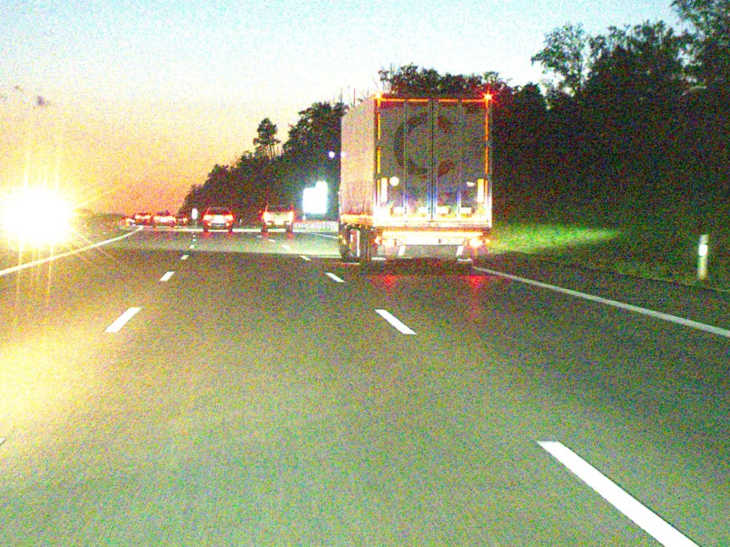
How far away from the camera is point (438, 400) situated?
17619 millimetres

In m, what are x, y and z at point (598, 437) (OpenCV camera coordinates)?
(1.56, 1.09, 14.98)

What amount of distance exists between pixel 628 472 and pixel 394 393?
537 cm

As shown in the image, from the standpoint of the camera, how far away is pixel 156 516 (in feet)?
35.8

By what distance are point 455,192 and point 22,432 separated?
3371cm

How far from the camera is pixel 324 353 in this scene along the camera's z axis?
22.8 m

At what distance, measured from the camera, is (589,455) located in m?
13.8

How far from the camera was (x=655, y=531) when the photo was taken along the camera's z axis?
10650 mm

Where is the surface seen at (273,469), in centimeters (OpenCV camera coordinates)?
(-53, 112, 1288)

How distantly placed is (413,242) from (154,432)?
3337cm

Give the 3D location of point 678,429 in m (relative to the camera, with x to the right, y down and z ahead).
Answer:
(2.17, 1.07, 15.60)

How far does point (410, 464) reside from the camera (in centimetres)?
1329

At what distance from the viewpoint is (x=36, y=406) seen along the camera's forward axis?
16709 mm

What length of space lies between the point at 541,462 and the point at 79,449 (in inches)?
113

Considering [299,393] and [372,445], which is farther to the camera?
[299,393]

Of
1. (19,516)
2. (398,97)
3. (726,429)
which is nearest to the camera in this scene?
(19,516)

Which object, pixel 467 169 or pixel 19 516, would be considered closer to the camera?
pixel 19 516

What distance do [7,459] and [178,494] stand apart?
186cm

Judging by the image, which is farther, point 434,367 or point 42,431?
point 434,367

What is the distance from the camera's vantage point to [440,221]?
4814cm

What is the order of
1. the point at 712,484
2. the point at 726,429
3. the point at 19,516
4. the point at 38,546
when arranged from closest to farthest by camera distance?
the point at 38,546 → the point at 19,516 → the point at 712,484 → the point at 726,429

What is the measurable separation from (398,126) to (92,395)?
1197 inches

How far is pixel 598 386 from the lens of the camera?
1921 centimetres
